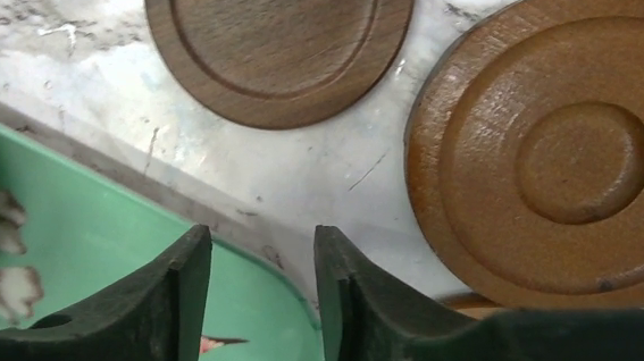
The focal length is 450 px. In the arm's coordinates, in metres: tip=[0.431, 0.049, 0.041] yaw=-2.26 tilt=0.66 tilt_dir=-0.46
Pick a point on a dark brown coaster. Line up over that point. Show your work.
Dark brown coaster: at (278, 5)
Spot straight below the gripper: (274, 211)
Gap right in the image: about 0.004 m
Gap up in the image: about 0.073 m
Image right, in the arm's axes = (cos(yaw), sin(yaw)) = (cos(-2.26), sin(-2.26)) = (-0.636, -0.772)
Image up, in the arm's axes = (-sin(yaw), cos(yaw)) = (0.772, -0.636)
Move = gap right * image right + gap up * image up = 0.004 * (-0.636, -0.772) + 0.073 * (0.772, -0.636) = (0.054, -0.050) m
Target = tip + move = (0.431, 0.049) + (0.054, -0.050) = (0.485, -0.001) m
Length of the move = sqrt(0.054^2 + (-0.050)^2) = 0.074 m
Lined up already (within 0.02 m)? 0.074 >= 0.02, so no
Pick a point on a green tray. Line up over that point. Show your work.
Green tray: at (90, 232)
Spot straight below the gripper: (274, 211)
Gap right in the image: about -0.079 m
Gap up in the image: about -0.013 m
Image right, in the arm's axes = (cos(yaw), sin(yaw)) = (cos(-2.26), sin(-2.26)) = (-0.636, -0.772)
Image up, in the arm's axes = (-sin(yaw), cos(yaw)) = (0.772, -0.636)
Move = gap right * image right + gap up * image up = -0.079 * (-0.636, -0.772) + (-0.013) * (0.772, -0.636) = (0.040, 0.069) m
Target = tip + move = (0.431, 0.049) + (0.040, 0.069) = (0.471, 0.118) m
Length of the move = sqrt(0.040^2 + 0.069^2) = 0.080 m
Lined up already (within 0.02 m)? 0.080 >= 0.02, so no
